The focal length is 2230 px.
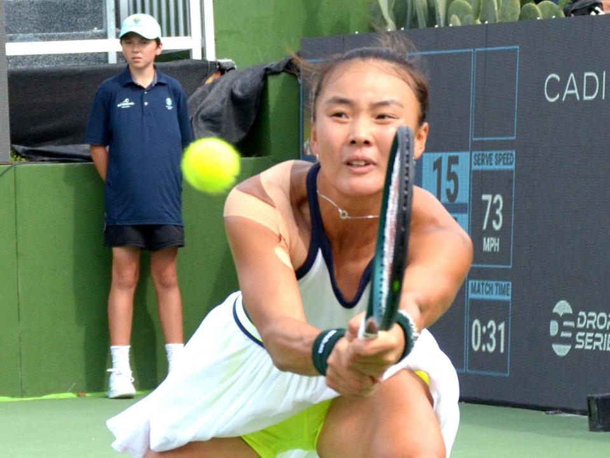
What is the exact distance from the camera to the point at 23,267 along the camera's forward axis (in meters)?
11.6

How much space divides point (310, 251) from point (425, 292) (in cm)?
59

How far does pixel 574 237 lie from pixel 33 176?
10.0ft

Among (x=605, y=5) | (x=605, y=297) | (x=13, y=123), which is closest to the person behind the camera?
(x=605, y=297)

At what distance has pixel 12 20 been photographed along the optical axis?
14.8m

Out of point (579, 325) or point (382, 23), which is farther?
point (382, 23)

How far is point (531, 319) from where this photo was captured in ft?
34.3

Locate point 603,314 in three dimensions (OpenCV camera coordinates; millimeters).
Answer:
(1326, 381, 9897)

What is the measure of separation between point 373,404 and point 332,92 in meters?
0.74

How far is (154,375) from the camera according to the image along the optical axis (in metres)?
12.1

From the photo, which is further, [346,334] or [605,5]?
[605,5]

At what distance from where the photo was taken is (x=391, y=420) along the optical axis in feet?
16.2

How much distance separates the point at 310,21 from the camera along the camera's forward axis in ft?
51.0

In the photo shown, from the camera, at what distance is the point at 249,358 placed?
209 inches

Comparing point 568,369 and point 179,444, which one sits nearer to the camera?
point 179,444

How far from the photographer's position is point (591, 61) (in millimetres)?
9947

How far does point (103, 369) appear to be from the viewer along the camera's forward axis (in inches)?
469

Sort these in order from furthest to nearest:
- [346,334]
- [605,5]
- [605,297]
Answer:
1. [605,5]
2. [605,297]
3. [346,334]

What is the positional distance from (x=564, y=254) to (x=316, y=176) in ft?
16.9

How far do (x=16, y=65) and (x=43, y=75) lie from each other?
1801 millimetres

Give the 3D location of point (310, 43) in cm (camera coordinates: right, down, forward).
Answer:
(3, -101, 1223)

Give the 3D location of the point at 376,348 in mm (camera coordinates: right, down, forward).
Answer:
(121, 201, 3757)

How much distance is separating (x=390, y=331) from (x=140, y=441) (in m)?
1.82
